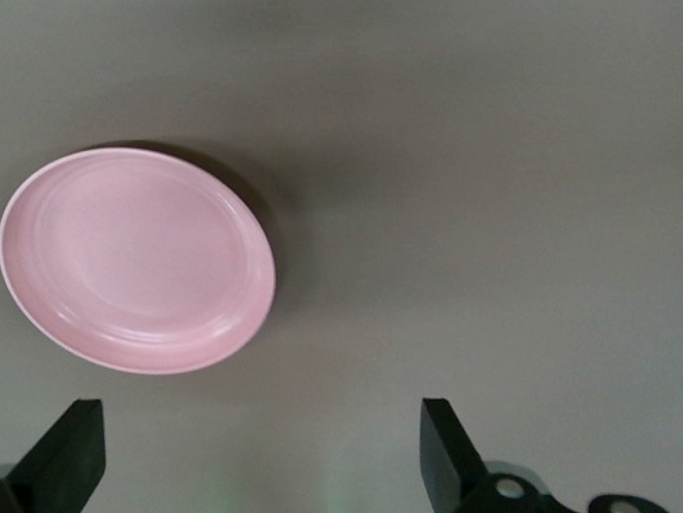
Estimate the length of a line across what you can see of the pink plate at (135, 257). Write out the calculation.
Physical size ~ 19.9 cm
Opposite edges: (0, 226), (271, 294)
Size in the image = sqrt((271 - 0)**2 + (294 - 226)**2) = 279 px
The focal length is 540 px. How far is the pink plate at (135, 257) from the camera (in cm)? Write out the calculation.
Depth = focal length * physical size / size in the image = 540 * 19.9 / 279 = 38.5 cm
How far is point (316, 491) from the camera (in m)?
0.555
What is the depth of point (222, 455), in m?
0.528
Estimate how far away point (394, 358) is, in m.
0.464
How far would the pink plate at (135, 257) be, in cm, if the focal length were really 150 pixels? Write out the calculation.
Depth = focal length * physical size / size in the image = 150 * 19.9 / 279 = 10.7 cm
